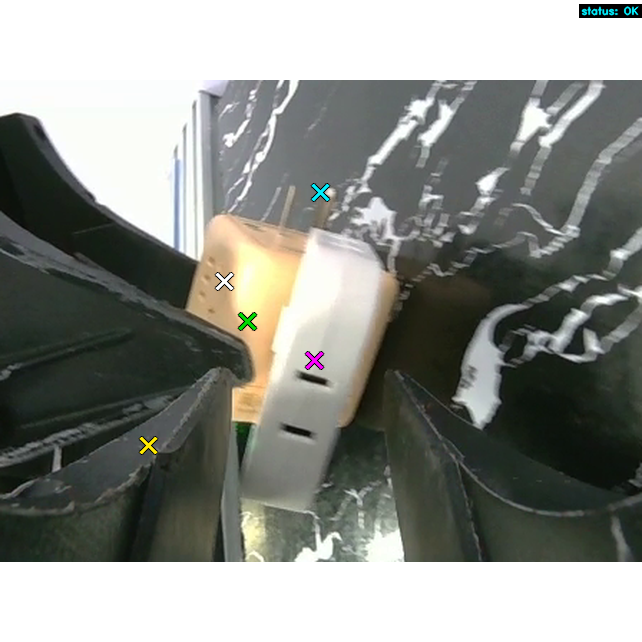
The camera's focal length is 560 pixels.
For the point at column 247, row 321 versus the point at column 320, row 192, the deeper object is the point at column 320, row 192.
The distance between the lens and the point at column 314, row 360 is 152mm.
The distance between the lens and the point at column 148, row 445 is 93mm.
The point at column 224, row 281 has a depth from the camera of 181mm.
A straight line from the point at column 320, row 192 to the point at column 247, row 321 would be 107mm long.
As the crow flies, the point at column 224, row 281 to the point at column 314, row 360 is 48mm.
